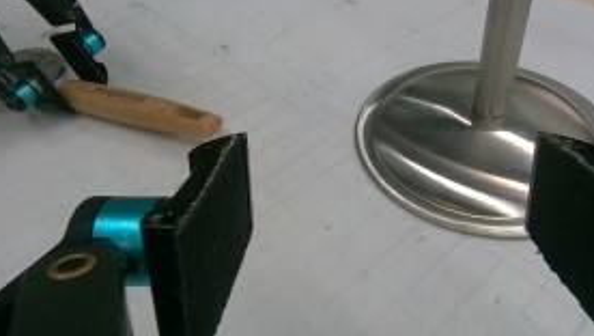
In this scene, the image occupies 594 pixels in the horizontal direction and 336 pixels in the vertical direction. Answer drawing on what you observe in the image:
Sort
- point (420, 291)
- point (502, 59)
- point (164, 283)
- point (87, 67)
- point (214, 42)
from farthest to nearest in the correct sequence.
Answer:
1. point (214, 42)
2. point (87, 67)
3. point (502, 59)
4. point (420, 291)
5. point (164, 283)

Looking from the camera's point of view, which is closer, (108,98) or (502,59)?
(502,59)

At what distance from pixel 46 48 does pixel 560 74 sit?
38.8 centimetres

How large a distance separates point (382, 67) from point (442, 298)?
0.177 meters

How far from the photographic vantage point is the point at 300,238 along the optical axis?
225 mm

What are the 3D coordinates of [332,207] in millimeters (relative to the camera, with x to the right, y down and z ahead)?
(18, 20, 236)

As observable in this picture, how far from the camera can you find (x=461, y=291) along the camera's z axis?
194 mm

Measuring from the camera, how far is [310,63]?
334 mm

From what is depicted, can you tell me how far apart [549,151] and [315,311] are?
13.1 cm

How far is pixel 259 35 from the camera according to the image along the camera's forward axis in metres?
0.370

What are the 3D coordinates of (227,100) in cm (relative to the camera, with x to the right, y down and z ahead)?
(-4.5, -4.5, 31.2)

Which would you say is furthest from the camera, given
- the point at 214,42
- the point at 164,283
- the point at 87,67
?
the point at 214,42

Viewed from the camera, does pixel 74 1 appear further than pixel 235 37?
No

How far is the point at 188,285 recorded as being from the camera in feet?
0.235

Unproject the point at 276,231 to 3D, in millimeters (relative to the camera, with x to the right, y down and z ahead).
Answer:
(-9, 30, 230)

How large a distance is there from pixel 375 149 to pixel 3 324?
0.684ft

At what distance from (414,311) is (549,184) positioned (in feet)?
0.374

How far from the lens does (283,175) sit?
0.256 metres

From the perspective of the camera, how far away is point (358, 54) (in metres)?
0.335

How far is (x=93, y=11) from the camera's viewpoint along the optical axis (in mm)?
430

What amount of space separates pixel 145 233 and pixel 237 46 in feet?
1.018

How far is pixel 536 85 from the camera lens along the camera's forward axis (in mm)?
278
